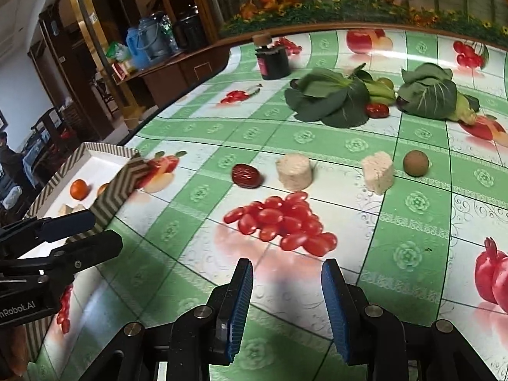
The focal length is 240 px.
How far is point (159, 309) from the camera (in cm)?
15.5
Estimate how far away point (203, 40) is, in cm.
111.1
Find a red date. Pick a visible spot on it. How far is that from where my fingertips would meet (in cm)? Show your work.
Where the fingertips would meet: at (284, 272), depth ≈ 12.9 cm
Red date: at (245, 175), depth ≈ 20.7 cm
Forward = object depth − fingertip depth = 20.7 − 12.9 = 7.8 cm
Right of the fingertips ≈ -3.4 cm
Down from the fingertips ≈ -6.3 cm
Total distance = √(forward² + right² + down²) = √(7.8² + (-3.4)² + (-6.3)²) = 10.6 cm
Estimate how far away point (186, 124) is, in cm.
35.3
